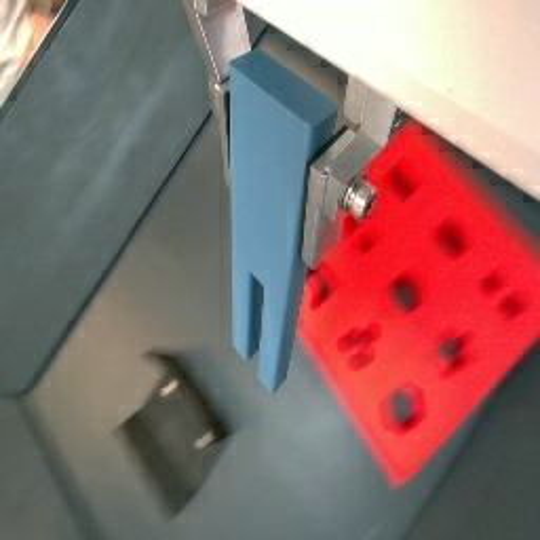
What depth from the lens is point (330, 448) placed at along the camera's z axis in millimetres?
410

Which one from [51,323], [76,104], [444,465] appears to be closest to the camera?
[444,465]

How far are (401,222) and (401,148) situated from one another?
0.07 metres

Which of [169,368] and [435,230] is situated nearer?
[435,230]

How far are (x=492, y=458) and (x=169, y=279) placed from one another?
1.449ft

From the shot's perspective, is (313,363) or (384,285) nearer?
(384,285)

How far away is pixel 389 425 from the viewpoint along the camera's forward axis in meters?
0.35

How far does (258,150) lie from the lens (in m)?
0.12

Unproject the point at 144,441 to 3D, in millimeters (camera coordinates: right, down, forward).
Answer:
(-164, 177, 448)

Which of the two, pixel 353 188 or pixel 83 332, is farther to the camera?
pixel 83 332

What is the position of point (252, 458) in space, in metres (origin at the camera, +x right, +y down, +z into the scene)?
(-0.016, 0.187, 0.431)

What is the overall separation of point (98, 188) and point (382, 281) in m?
0.43

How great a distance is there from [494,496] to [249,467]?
0.27 m

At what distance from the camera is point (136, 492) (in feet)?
1.52

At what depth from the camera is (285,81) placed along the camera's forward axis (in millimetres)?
111

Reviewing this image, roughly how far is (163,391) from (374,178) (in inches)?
14.12

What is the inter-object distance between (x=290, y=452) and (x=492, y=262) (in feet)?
0.95

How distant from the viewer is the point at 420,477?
0.38 meters

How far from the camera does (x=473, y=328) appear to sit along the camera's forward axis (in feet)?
1.14

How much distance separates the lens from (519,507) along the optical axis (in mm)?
308

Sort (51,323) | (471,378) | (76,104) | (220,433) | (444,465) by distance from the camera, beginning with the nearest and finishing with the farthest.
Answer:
(471,378) → (444,465) → (220,433) → (76,104) → (51,323)

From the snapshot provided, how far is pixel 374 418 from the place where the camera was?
0.36 m

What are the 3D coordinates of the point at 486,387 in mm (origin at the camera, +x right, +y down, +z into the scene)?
(229, 91, 336)
